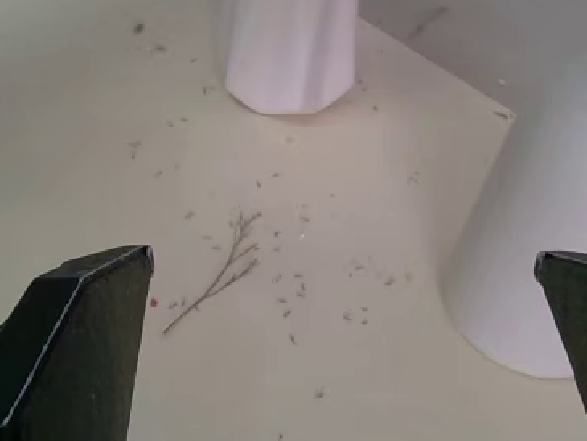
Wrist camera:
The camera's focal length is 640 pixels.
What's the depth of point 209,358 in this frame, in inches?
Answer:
Approximately 9.4 inches
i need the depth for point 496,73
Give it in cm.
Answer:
Approximately 39.2 centimeters
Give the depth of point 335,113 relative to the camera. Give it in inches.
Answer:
Approximately 13.6 inches
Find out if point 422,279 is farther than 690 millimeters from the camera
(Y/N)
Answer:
N
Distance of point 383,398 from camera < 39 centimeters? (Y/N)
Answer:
Y
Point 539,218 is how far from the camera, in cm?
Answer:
Approximately 20.8 centimeters
